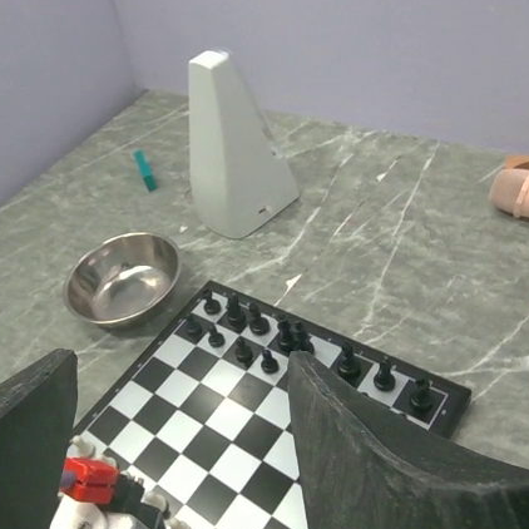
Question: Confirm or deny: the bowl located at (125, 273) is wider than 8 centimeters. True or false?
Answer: True

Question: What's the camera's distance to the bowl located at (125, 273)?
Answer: From the lens, the bowl located at (125, 273) is about 65.9 centimeters away.

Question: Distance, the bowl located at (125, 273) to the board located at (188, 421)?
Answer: The bowl located at (125, 273) and the board located at (188, 421) sit about 23.6 centimeters from each other.

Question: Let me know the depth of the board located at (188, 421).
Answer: The board located at (188, 421) has a depth from the camera of 48.5 centimeters.

